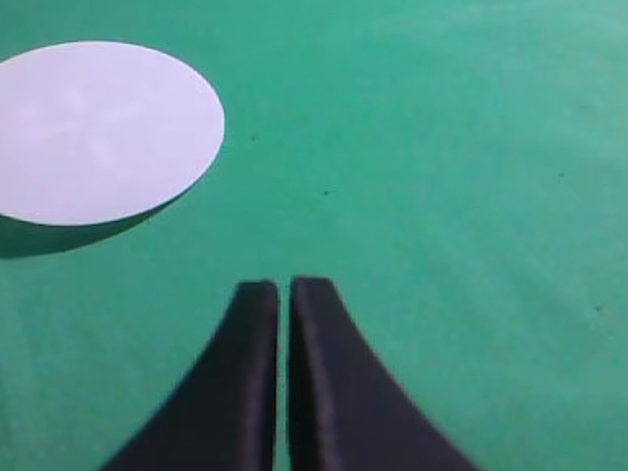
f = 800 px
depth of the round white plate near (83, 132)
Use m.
0.341
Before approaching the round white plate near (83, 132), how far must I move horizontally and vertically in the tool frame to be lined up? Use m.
0.084 to the left / 0.050 down
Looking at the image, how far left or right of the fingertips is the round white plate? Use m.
0.084 to the left
